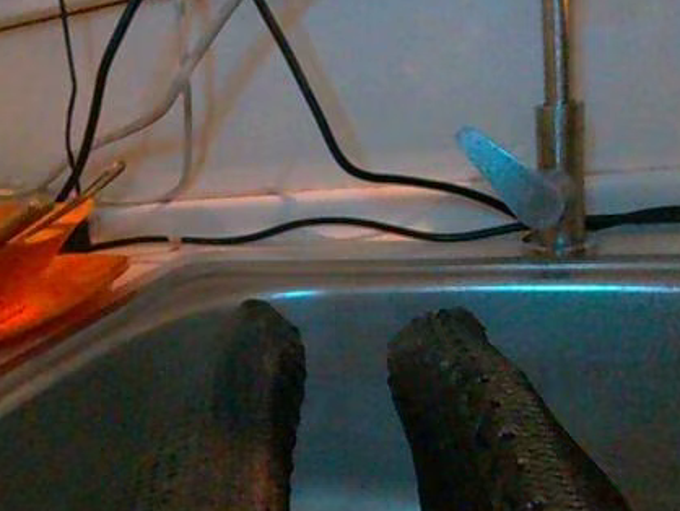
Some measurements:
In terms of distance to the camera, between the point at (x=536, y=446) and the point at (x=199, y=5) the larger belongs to the point at (x=199, y=5).
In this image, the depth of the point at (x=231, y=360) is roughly 3 inches.
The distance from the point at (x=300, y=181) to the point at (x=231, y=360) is 16 inches.
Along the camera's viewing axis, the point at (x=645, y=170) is 16 inches out.
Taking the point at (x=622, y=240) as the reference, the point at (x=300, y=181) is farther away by 4 inches.
